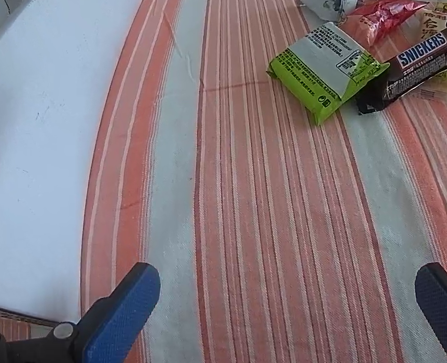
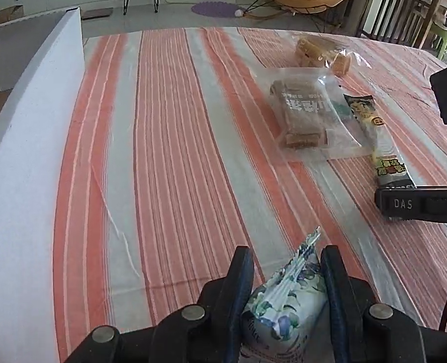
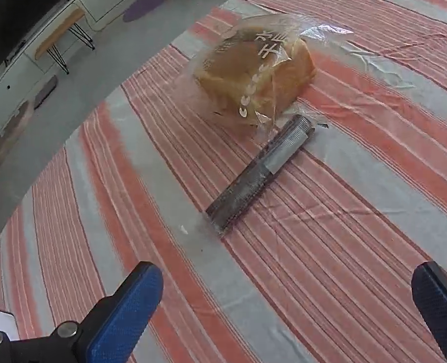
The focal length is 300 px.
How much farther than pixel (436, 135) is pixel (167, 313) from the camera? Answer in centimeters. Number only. 3.1
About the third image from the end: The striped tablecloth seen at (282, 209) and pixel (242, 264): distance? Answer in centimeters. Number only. 3.2
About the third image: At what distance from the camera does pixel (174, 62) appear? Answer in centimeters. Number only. 33.5
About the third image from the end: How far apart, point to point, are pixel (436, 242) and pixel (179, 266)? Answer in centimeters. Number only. 12.3
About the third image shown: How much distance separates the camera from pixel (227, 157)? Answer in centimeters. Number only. 23.0
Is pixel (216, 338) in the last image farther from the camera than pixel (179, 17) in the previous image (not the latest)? no
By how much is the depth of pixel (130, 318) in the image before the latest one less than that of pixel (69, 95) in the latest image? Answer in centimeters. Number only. 161.1
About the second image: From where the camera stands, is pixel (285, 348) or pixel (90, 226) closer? pixel (285, 348)
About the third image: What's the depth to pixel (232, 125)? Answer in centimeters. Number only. 24.3
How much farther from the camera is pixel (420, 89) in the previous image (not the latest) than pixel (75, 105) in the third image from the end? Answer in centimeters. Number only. 30.1
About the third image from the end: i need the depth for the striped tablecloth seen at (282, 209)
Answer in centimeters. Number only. 14.1
